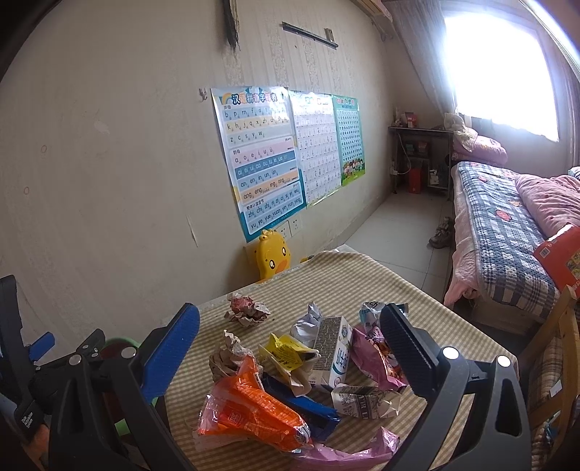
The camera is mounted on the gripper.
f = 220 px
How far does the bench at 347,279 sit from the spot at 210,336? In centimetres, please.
around 32.6 cm
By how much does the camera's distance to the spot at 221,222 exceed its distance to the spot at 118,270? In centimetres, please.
around 25.7 cm
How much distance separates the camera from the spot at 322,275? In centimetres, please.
around 52.2 cm
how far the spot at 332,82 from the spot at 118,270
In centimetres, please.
around 138.1 cm
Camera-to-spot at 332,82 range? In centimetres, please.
around 104.4 cm
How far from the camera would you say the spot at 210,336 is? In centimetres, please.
around 40.2 cm
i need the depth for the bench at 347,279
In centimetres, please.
around 49.7 cm
